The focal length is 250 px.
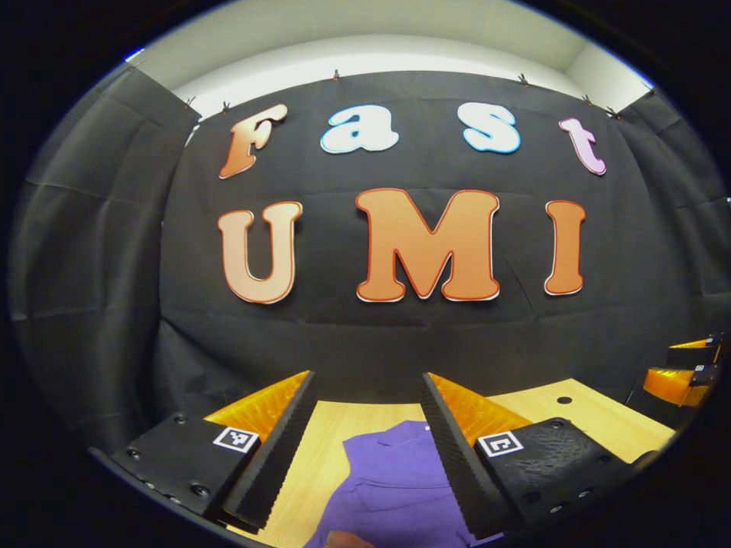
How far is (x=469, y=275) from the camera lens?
0.586 meters

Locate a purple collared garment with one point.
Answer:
(392, 488)

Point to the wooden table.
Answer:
(592,417)

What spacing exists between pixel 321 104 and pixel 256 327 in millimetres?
852

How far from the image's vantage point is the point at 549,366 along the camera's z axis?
1.926ft

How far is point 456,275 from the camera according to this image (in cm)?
59.3

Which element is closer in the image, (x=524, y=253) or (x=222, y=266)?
(x=524, y=253)

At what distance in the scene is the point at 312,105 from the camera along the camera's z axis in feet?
2.070

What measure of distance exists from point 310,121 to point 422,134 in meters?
0.362

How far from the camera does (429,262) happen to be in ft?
1.979

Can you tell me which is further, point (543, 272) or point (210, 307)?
point (210, 307)

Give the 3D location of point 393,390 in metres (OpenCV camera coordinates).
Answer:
(0.084, 0.402, 0.667)

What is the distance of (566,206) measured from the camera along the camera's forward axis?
1.614ft

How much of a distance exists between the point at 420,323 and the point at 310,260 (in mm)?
354

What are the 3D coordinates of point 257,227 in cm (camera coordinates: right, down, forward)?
(-32.1, -15.7, 67.4)

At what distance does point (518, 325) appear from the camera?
587 millimetres

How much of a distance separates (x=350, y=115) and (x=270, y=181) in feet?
1.120

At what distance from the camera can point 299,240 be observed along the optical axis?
65.3cm

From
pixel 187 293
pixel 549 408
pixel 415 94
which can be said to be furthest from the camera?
pixel 187 293
